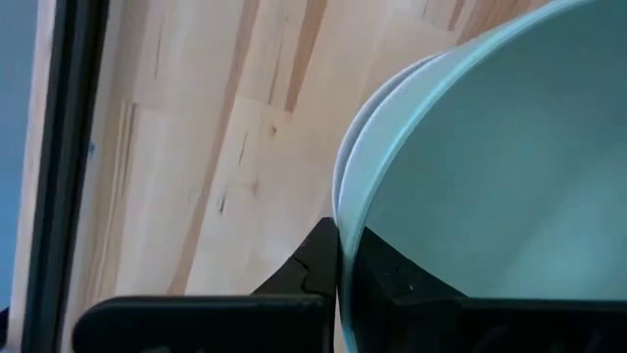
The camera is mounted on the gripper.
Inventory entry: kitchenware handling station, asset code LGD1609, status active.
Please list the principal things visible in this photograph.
Pale green bowl, whitish rim behind it, black gripper, wooden surface

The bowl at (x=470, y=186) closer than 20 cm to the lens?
yes

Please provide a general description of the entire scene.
A black gripper at the bottom of the view holds the rim of a pale blue-green bowl, with another whitish rim visible just behind it. Beneath them is a light wooden surface with darker grain streaks. A dark strip and a blue-grey area lie along the left edge.

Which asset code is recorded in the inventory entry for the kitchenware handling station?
The recorded asset code is LGD1609.

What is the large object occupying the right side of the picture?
A pale blue-green bowl

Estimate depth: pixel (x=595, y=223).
13.0 cm or so.

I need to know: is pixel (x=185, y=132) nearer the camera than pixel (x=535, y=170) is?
no

